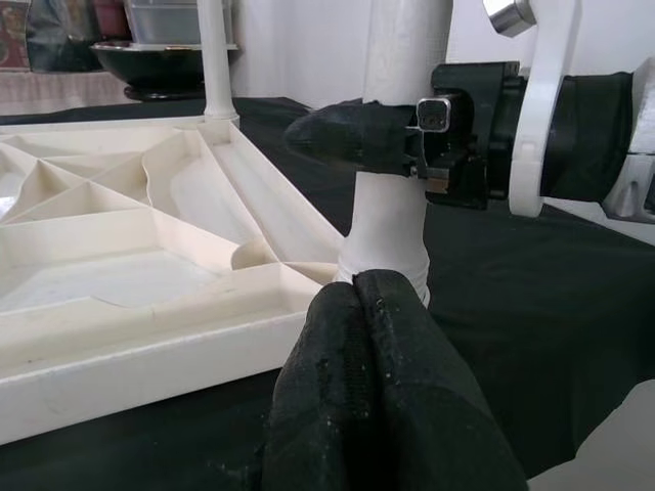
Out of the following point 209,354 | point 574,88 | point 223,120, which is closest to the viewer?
point 574,88

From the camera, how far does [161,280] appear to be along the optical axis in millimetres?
274

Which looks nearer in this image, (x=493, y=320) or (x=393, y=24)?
(x=393, y=24)

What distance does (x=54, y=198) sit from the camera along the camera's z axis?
0.314 metres

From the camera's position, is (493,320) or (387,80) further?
(493,320)

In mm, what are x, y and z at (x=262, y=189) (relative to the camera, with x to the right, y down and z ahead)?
(-68, -56, 406)

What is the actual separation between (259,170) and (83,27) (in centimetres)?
103.5

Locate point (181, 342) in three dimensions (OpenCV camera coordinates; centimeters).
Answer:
(-6.6, 4.1, 18.2)

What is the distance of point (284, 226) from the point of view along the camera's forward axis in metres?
0.334

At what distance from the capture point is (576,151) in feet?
0.472

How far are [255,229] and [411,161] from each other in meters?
0.163

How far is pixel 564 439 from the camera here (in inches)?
9.76

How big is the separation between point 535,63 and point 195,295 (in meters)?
0.178

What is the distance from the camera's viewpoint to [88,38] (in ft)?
3.691

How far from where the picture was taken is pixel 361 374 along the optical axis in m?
0.064

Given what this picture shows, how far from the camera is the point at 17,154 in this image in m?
0.430

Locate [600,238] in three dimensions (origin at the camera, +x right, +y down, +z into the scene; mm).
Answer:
(257, -9, 402)

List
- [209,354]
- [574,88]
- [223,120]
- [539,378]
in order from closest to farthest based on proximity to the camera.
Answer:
[574,88], [209,354], [539,378], [223,120]

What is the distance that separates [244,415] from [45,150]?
1.464ft

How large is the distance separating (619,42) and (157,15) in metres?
0.935

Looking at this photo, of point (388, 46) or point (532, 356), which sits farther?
point (532, 356)

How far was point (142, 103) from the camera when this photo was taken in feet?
2.576

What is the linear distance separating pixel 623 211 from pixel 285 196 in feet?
0.867
